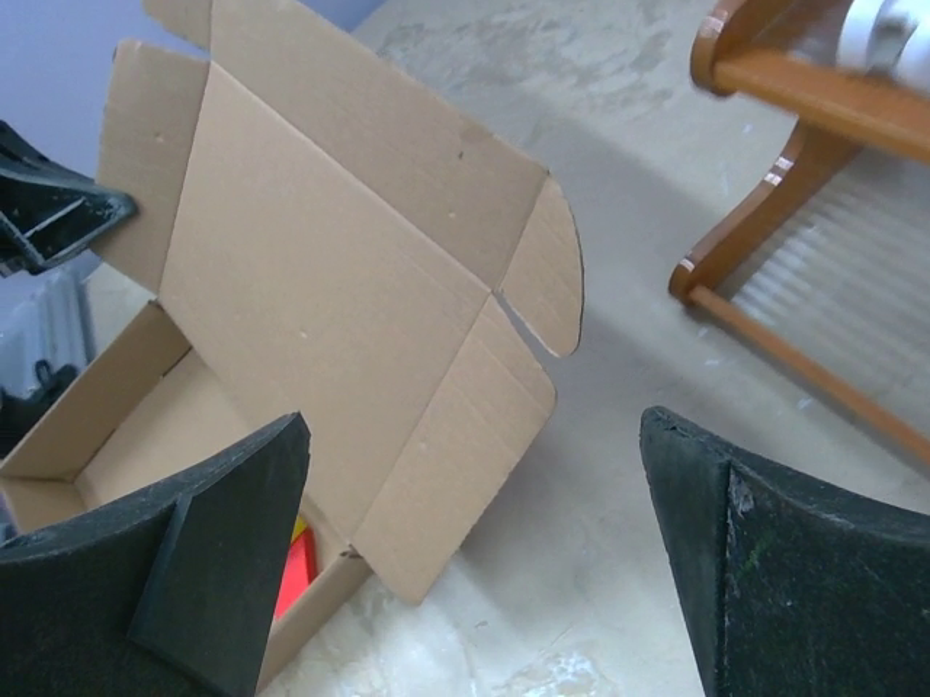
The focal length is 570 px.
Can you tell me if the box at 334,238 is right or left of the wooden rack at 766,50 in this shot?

Left

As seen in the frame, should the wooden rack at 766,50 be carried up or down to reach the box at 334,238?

Down

